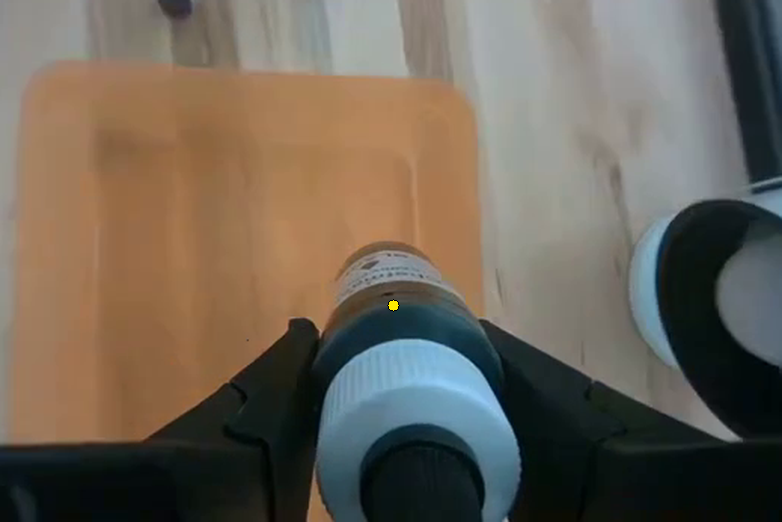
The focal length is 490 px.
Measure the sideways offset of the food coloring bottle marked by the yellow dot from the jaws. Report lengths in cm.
Left by 0.3 centimetres.
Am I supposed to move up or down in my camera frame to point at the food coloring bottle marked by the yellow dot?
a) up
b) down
a
